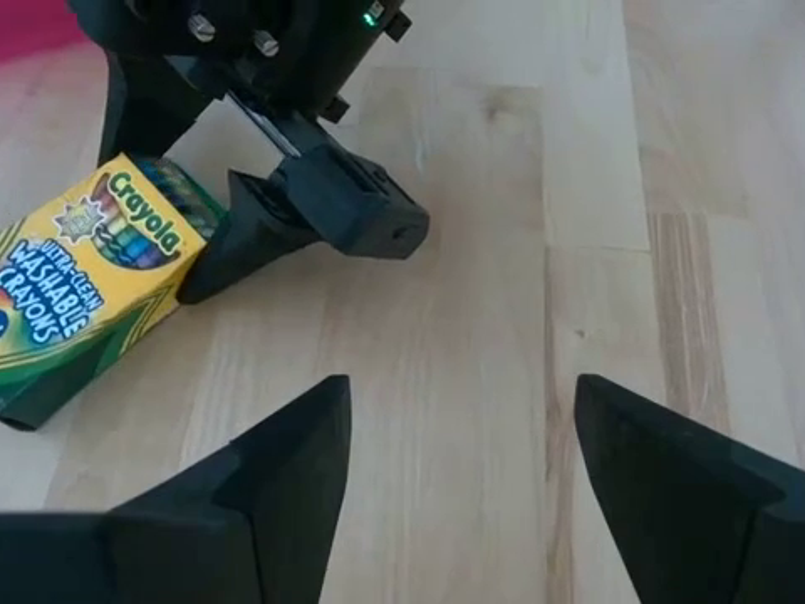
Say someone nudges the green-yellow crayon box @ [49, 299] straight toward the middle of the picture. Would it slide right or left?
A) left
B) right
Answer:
B
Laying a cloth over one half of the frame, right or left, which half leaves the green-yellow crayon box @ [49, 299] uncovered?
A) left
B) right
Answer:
B
